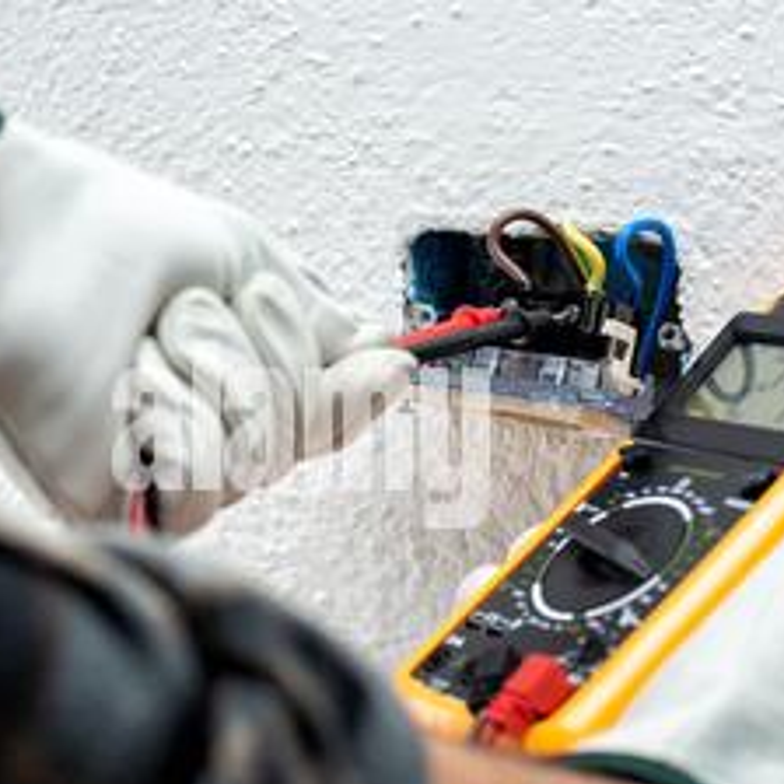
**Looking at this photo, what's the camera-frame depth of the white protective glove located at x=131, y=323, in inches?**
About 25.1 in from the camera.

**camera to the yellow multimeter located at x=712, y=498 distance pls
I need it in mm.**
Around 631 mm.

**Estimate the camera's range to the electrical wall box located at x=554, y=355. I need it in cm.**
It's roughly 72.3 cm from the lens.

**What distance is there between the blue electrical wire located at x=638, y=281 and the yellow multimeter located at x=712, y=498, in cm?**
Just about 9.1 cm.

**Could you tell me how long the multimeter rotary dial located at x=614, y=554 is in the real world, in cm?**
Approximately 5.4 cm.

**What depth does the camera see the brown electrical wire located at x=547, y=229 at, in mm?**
691 mm.

